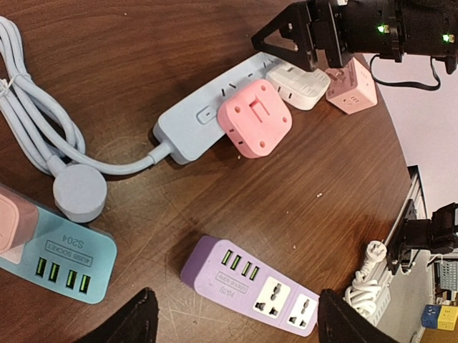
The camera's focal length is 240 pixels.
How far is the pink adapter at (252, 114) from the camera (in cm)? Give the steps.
Real size ≈ 5.7 cm
Edges: (237, 93), (275, 146)
Apparent size = sqrt((275 - 237)^2 + (146 - 93)^2) = 65 px
Distance from the camera = focal length * real size / apparent size = 240 * 5.7 / 65 = 21.0 cm
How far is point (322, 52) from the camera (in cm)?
35.5
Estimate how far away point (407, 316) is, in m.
0.446
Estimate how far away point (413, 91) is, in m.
0.432
